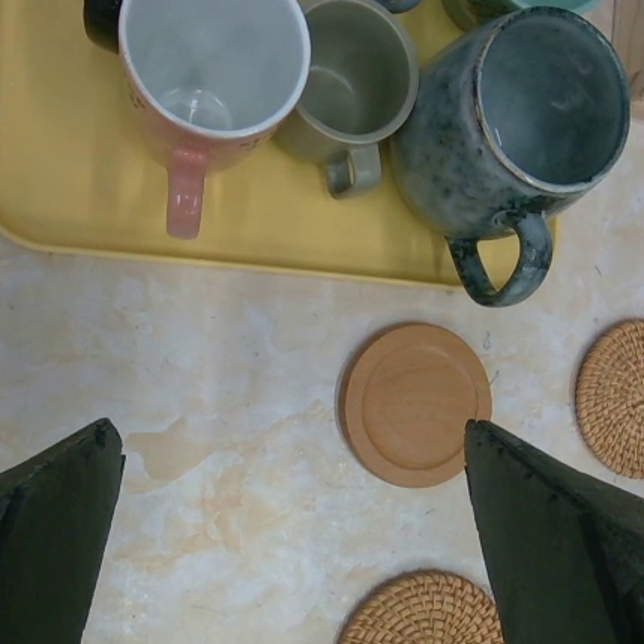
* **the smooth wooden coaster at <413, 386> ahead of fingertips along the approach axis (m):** 0.11
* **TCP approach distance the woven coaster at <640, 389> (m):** 0.14
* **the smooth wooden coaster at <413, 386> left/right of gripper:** right
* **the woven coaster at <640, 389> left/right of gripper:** right
